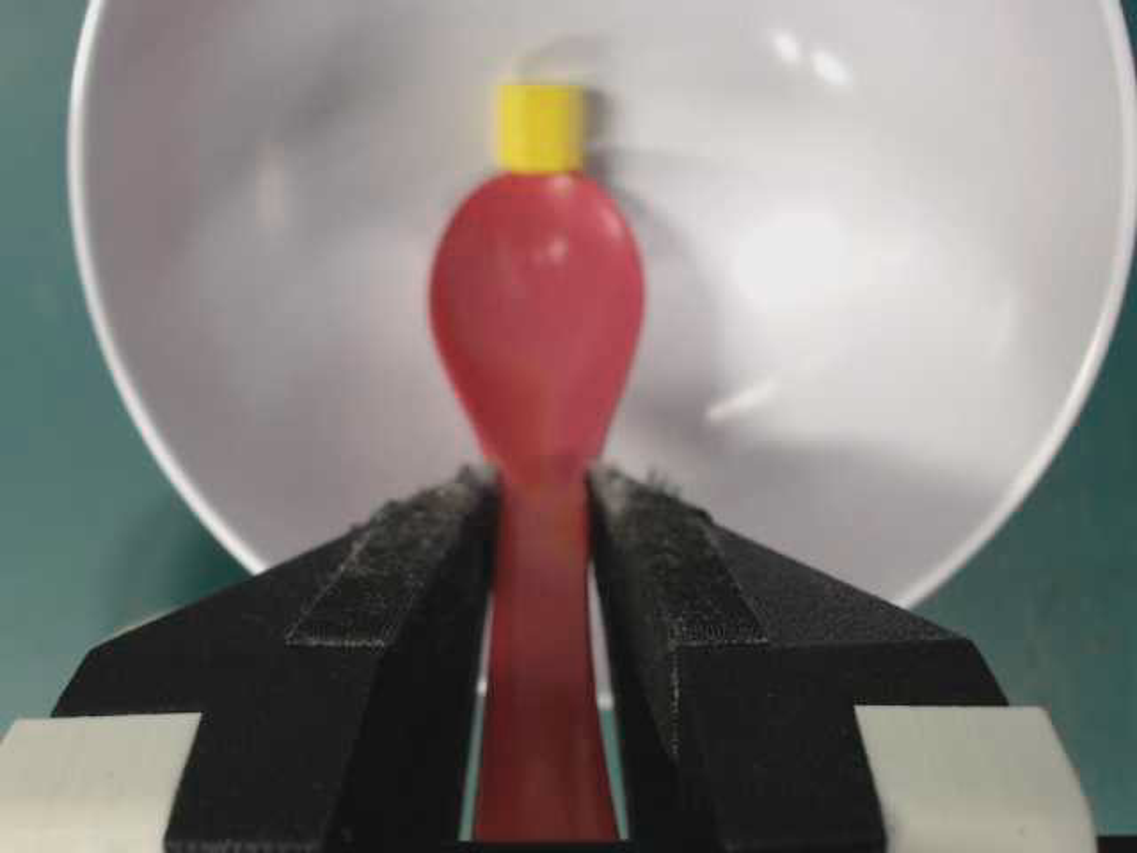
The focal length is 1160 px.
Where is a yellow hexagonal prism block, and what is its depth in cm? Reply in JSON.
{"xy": [539, 127], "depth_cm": 20.3}
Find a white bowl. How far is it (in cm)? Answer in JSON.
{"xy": [889, 356], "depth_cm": 20.9}
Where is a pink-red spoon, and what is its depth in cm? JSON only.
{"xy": [533, 302], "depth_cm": 18.6}
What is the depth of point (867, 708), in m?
0.080
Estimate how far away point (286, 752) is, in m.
0.076
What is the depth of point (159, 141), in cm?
18.7
